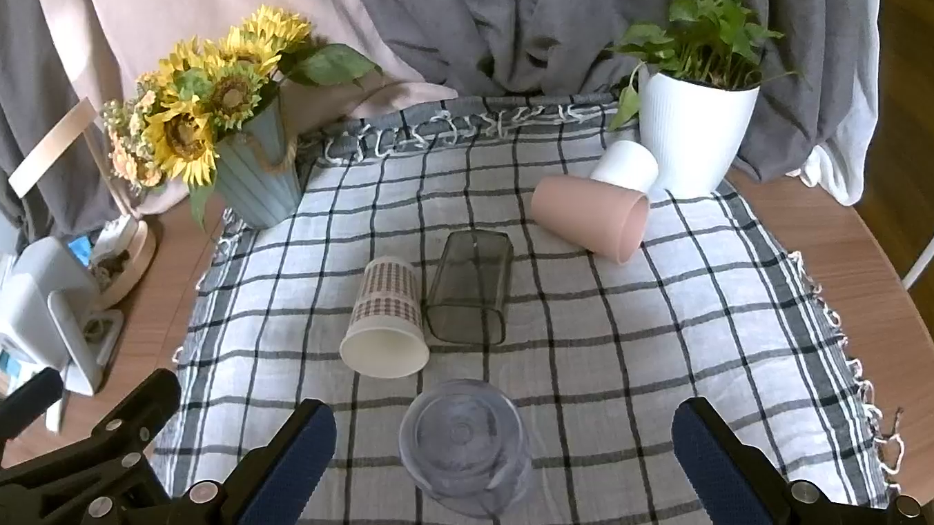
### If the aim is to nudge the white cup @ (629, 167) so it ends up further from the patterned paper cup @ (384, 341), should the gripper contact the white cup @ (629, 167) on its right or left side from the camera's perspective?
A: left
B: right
A: left

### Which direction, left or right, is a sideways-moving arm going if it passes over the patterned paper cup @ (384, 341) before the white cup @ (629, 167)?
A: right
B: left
A: right

